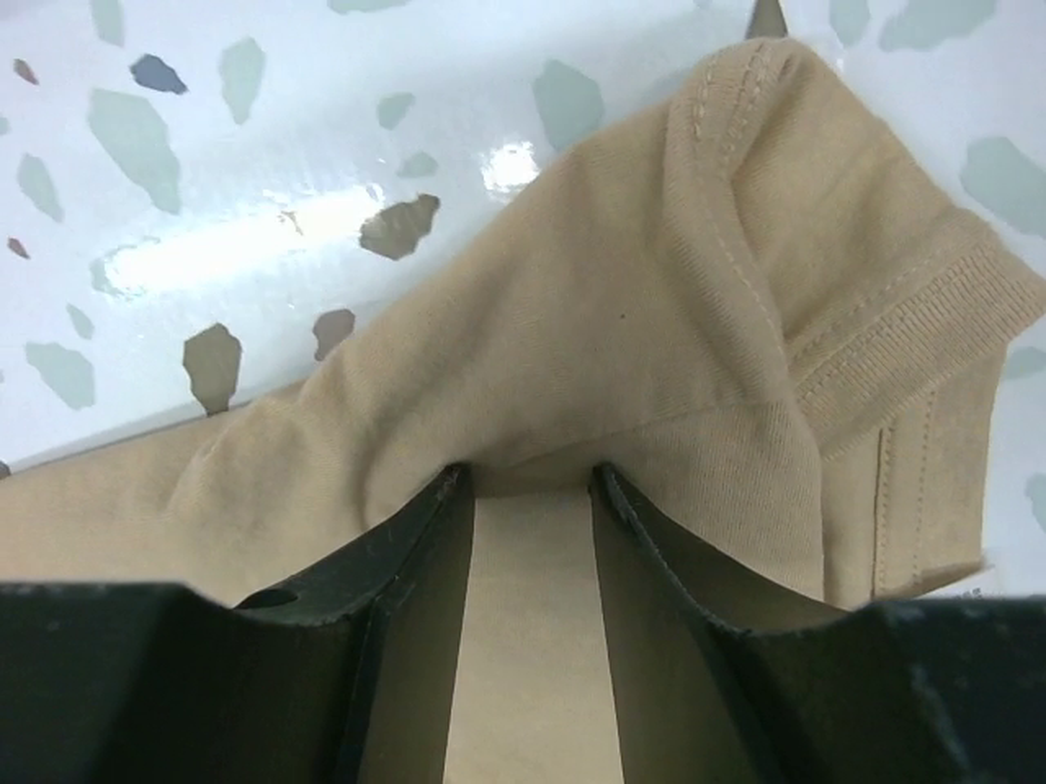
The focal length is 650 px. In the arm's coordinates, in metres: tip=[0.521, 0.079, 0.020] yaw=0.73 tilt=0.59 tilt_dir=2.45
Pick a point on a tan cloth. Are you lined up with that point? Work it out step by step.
Tan cloth: at (736, 302)
Going straight down, the gripper lands at: (530, 475)
Error right in the picture ≈ 0.042 m
Error up in the picture ≈ 0.043 m
Picture right, in the arm's axes = (cos(yaw), sin(yaw)) = (cos(0.73), sin(0.73)) = (0.745, 0.667)
Picture up, in the arm's axes = (-sin(yaw), cos(yaw)) = (-0.667, 0.745)
Move = error right × picture right + error up × picture up = 0.042 × (0.745, 0.667) + 0.043 × (-0.667, 0.745) = (0.003, 0.060) m
Goal = tip + move = (0.521, 0.079) + (0.003, 0.060) = (0.524, 0.139) m
Distance to move = √(0.003² + 0.060²) = 0.060 m
Lined up (within 0.02 m)? 0.060 ≥ 0.02, so no
